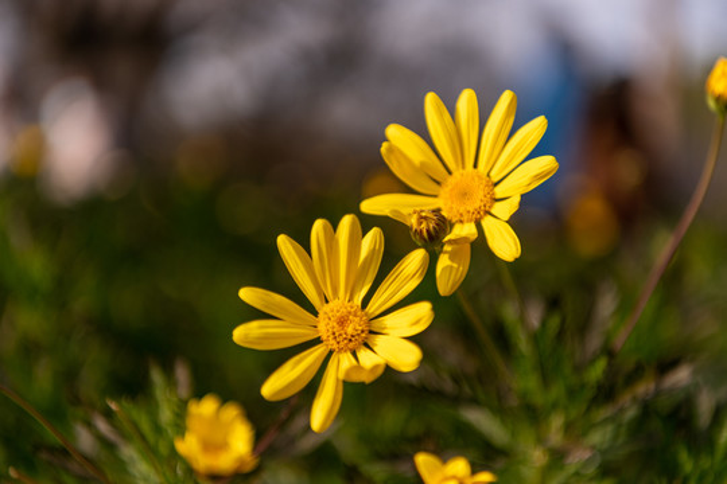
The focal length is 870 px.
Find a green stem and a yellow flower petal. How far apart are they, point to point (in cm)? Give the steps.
Green stem: at (673, 239), depth ≈ 23.1 cm
Yellow flower petal: at (348, 254), depth ≈ 20.9 cm
Gap in the image plane ≈ 8.7 cm
Depth gap = 23.1 - 20.9 = 2.2 cm
Distance = √(gap in the image plane² + depth gap²) = √(8.7² + 2.2²) = 9.0 cm
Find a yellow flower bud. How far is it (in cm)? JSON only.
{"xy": [217, 438], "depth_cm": 23.6}
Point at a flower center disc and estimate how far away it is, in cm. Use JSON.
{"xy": [466, 196], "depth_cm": 22.4}
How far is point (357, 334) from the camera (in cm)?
20.6
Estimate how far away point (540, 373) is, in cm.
25.0
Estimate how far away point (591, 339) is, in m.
0.27
